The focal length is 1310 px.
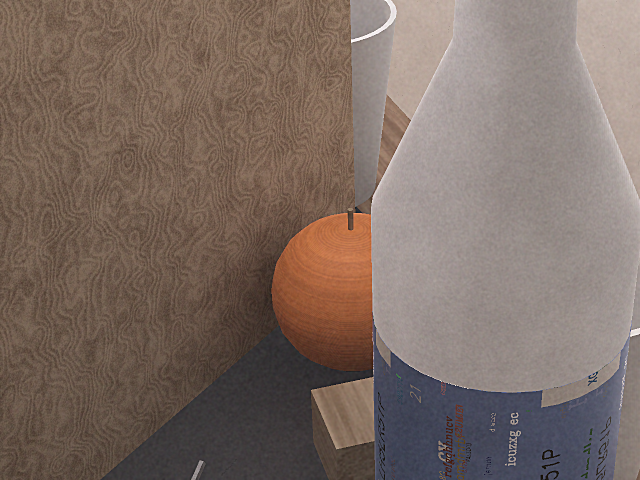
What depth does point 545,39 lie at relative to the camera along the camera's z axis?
1.065ft

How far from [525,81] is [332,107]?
29.4 cm

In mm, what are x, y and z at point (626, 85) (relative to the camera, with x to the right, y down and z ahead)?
(244, -123, 1042)

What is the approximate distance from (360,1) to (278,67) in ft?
0.522

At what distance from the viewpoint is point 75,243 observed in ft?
1.614

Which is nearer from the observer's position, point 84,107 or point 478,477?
point 478,477

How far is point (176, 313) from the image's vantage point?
1.838 feet

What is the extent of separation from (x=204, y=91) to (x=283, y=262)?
0.093m

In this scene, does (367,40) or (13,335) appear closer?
(13,335)

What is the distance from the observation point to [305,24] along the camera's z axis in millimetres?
578

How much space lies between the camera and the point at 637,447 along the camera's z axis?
0.505 metres

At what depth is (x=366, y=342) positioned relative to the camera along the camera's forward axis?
56.8 cm

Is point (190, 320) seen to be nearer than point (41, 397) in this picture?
No

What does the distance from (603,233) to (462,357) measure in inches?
1.98

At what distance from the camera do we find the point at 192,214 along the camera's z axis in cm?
54.9

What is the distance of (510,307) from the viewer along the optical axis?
34.1cm

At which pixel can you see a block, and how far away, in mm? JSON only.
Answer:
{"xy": [345, 429], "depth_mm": 527}

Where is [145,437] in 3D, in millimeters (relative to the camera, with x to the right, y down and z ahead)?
(-76, 86, 568)
